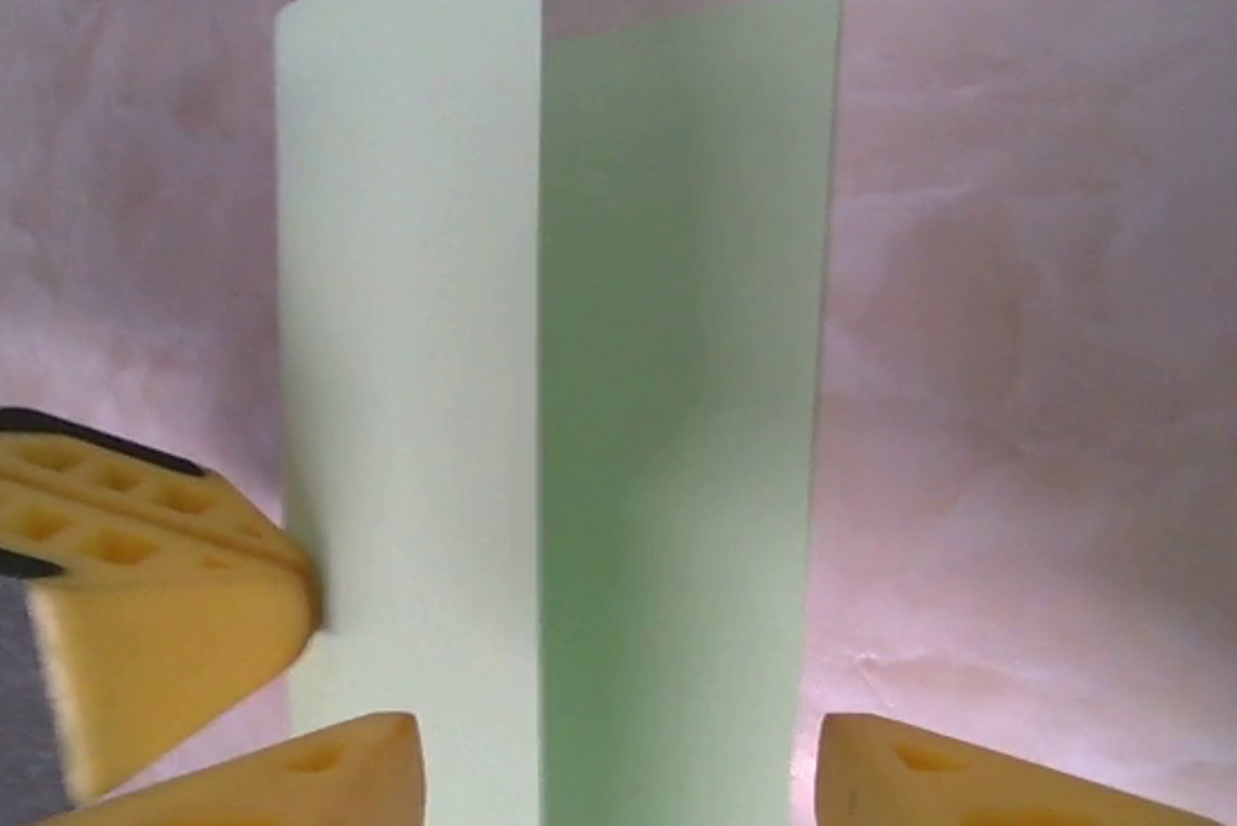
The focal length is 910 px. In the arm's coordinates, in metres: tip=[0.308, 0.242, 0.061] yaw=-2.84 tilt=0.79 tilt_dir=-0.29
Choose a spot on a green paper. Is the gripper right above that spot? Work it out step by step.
Green paper: at (686, 187)
Going straight down, the gripper lands at: (844, 644)
Error right in the picture ≈ -0.027 m
Error up in the picture ≈ 0.070 m
Picture right, in the arm's axes = (cos(yaw), sin(yaw)) = (cos(-2.84), sin(-2.84)) = (-0.955, -0.297)
Picture up, in the arm's axes = (-sin(yaw), cos(yaw)) = (0.297, -0.955)
Move = error right × picture right + error up × picture up = -0.027 × (-0.955, -0.297) + 0.070 × (0.297, -0.955) = (0.047, -0.059) m
New position = tip + move = (0.308, 0.242) + (0.047, -0.059) = (0.355, 0.183) m
Distance to move = √(0.047² + (-0.059)²) = 0.075 m
Lined up (within 0.02 m)? 0.075 ≥ 0.02, so no
